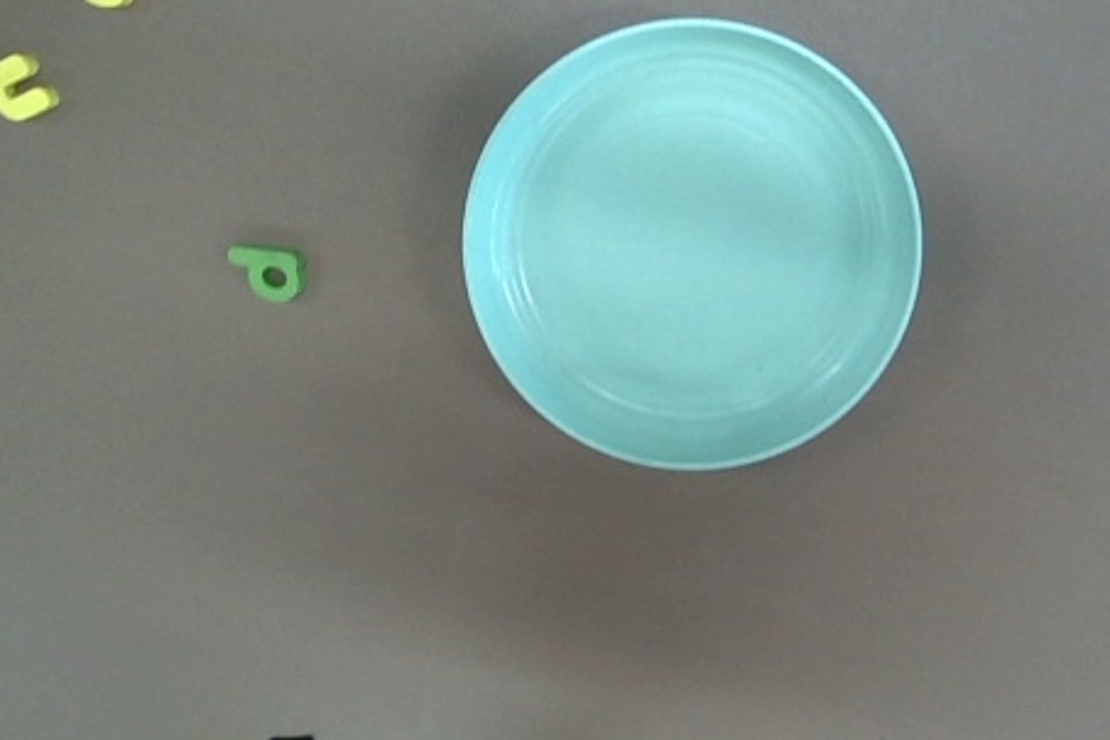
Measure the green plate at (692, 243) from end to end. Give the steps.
Actual size ≈ 19.9 cm
Endpoints: (461, 245), (922, 245)
Size in the image = 922 − 461 = 461 px
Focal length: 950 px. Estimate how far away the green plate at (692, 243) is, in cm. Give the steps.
Depth = focal length × actual size ÷ size in the image = 950 × 19.9 ÷ 461 = 41.0 cm
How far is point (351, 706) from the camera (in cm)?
54.9
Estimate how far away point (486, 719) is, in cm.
54.9
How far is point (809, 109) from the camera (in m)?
0.400
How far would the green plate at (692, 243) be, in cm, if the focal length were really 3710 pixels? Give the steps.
Depth = focal length × actual size ÷ size in the image = 3710 × 19.9 ÷ 461 = 160.1 cm
